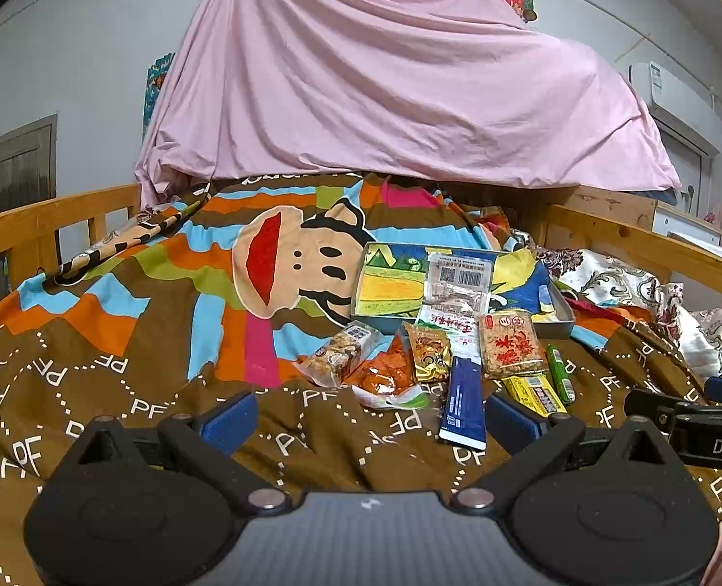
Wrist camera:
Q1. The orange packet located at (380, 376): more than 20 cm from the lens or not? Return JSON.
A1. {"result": true}

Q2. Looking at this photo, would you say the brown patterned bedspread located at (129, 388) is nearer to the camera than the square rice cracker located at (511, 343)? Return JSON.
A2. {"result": true}

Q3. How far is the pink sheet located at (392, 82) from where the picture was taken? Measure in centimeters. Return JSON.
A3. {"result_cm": 82.2}

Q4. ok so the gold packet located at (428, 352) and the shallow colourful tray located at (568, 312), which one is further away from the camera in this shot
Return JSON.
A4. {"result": "shallow colourful tray"}

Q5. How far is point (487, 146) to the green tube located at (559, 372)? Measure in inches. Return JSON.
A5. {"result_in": 25.3}

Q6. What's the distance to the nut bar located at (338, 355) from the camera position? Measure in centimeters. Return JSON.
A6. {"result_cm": 39.4}

